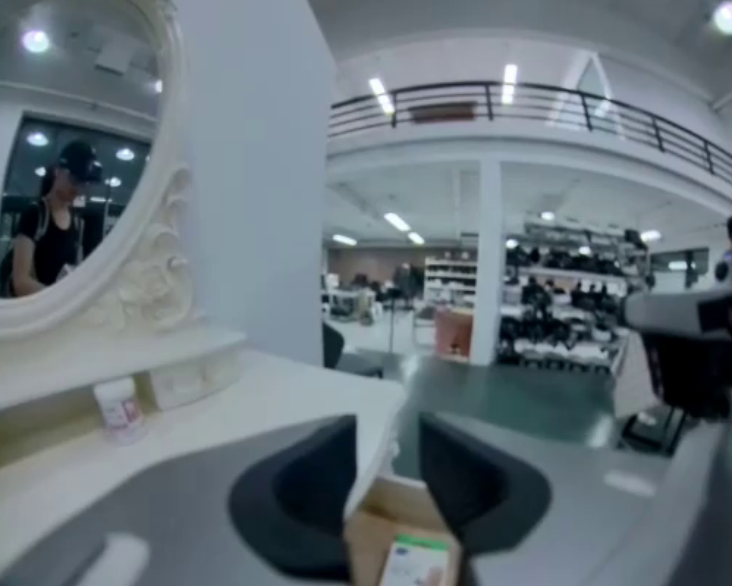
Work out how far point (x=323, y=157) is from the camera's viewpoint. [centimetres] It's about 86.4 centimetres away.
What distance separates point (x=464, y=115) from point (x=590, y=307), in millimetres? Roughly 2789 millimetres in a straight line.
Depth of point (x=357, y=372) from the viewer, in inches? That's 47.8 inches.
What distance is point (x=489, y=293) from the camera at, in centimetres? That's 221.7 centimetres.
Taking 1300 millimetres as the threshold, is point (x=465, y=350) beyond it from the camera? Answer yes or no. Yes.
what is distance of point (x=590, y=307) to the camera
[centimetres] Roughly 181.8 centimetres from the viewpoint.
